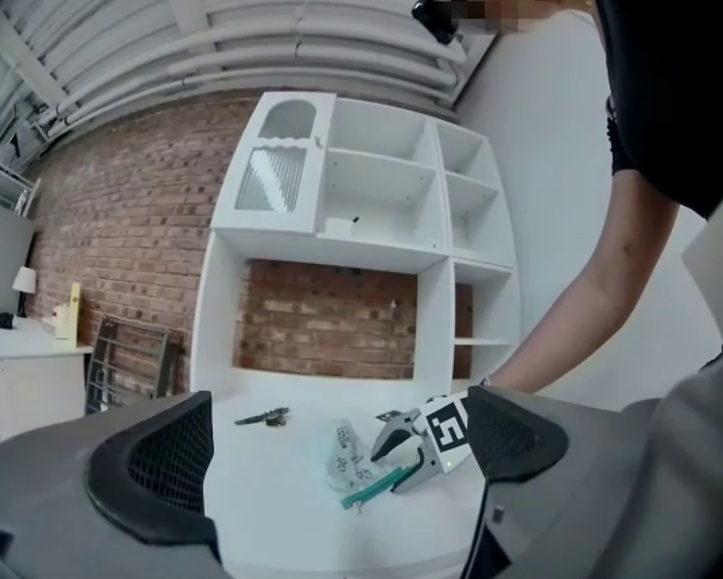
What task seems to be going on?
Someone seems to be using grippers to handle a pouch on a desk.
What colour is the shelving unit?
The shelving unit is white.
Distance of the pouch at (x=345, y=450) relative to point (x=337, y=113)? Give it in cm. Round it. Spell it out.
One hundred eleven centimetres
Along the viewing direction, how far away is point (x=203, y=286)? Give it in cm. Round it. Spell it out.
Forty-five centimetres
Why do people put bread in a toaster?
They toast it to make it warm, crisp and browned.
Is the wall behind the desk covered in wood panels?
No, the wall behind the desk is brick.
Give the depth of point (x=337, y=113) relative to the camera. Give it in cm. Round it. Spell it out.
Seventy centimetres
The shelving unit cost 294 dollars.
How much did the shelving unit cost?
294 dollars
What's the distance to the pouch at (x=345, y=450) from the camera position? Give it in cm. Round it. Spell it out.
Thirty-two centimetres
